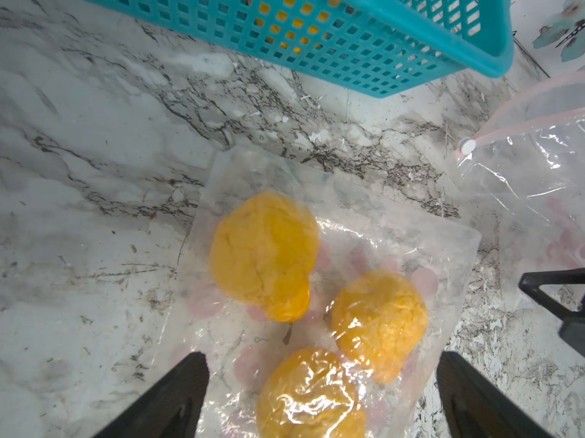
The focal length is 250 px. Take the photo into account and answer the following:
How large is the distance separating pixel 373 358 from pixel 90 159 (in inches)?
8.73

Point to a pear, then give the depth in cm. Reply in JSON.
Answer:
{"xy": [312, 394], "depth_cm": 15.4}

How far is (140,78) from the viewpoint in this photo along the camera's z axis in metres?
0.18

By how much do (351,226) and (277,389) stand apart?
0.13m

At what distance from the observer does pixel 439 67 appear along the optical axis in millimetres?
175

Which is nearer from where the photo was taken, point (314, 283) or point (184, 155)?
point (184, 155)

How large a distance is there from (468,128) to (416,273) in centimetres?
20.7

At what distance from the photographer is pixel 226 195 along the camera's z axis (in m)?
0.19

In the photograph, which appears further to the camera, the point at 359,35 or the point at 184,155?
the point at 184,155

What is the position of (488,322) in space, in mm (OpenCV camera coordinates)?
(244, 121, 279)

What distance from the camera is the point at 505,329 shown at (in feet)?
0.95

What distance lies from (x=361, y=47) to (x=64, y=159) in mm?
196

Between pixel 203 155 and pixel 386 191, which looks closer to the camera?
pixel 203 155

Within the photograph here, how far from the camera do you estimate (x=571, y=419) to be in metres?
0.33

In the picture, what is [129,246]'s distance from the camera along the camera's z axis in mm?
165

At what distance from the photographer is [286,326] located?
192 millimetres

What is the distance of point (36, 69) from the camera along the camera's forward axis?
16.1 cm

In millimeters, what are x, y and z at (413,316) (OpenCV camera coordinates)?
(93, 70, 177)
